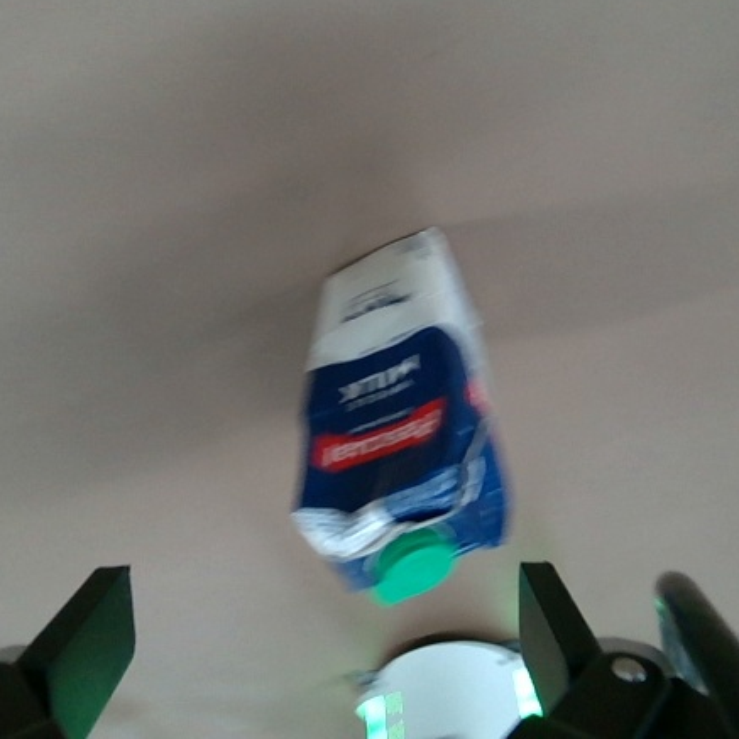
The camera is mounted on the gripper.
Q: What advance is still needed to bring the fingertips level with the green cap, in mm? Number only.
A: 81
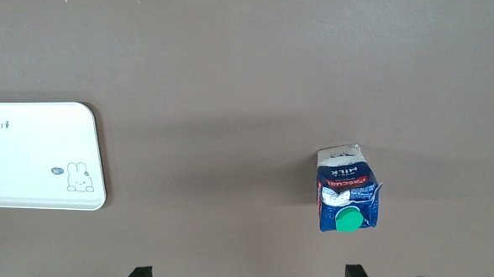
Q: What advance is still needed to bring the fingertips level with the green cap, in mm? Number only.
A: 226
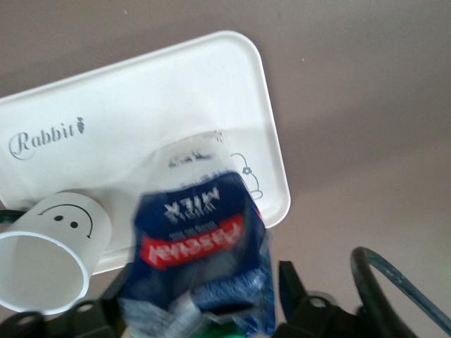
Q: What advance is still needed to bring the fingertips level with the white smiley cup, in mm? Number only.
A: 114
